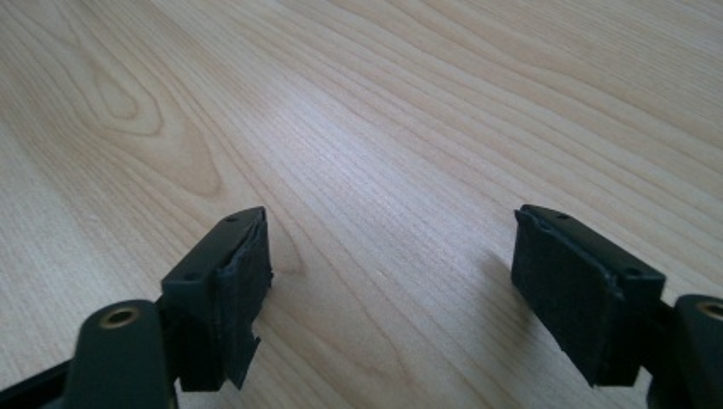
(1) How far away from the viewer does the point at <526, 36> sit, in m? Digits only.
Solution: 0.160
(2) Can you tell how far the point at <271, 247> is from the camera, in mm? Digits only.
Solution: 109
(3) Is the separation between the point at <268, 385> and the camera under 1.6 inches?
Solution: no
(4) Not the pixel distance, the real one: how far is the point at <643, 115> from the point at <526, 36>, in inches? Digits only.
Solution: 2.3
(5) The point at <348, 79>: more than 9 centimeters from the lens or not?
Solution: yes
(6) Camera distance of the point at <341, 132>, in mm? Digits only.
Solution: 132
